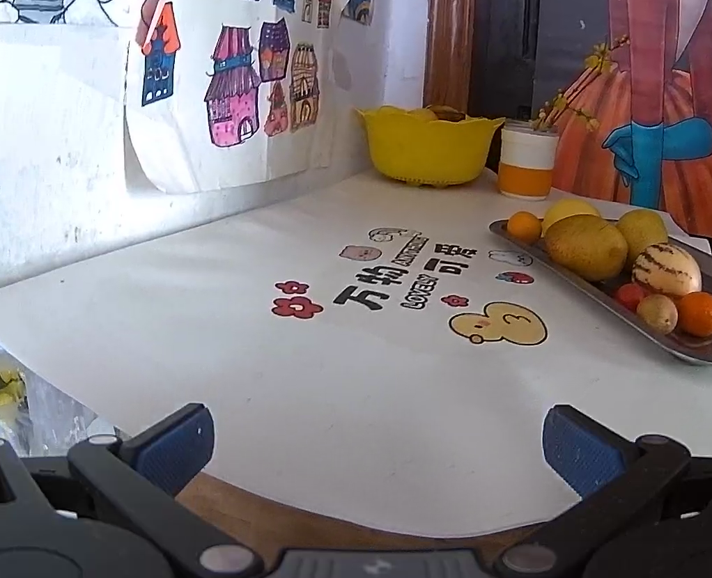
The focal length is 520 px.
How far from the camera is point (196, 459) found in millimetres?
122

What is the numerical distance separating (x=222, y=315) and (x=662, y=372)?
252 millimetres

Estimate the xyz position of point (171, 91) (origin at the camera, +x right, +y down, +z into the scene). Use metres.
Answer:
(-0.145, -0.153, 0.364)

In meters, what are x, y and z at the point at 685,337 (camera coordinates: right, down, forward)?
(0.218, 0.033, 0.293)

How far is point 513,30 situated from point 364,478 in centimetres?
98.7

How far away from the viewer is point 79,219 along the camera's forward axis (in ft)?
1.02

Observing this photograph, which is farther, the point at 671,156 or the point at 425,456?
the point at 671,156

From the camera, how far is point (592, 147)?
945 mm

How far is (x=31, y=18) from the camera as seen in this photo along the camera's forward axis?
0.23 m

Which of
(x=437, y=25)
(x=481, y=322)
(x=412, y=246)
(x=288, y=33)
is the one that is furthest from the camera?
(x=437, y=25)

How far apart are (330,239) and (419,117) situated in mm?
291

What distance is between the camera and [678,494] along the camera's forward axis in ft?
0.26

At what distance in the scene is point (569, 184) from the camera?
98.6cm

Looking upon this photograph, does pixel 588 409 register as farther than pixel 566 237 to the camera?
No

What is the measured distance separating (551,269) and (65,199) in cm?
37.2

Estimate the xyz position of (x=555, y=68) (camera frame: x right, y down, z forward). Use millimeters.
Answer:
(396, -442, 912)

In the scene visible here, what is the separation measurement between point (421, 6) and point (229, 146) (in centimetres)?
51.6

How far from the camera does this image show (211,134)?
0.42 metres

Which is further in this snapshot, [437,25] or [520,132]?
[437,25]

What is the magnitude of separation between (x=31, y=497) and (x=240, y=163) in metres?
0.43

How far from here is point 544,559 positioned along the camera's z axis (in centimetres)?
5.8

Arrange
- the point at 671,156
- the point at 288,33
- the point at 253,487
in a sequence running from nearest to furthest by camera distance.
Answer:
1. the point at 253,487
2. the point at 288,33
3. the point at 671,156

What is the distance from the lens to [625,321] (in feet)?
0.96
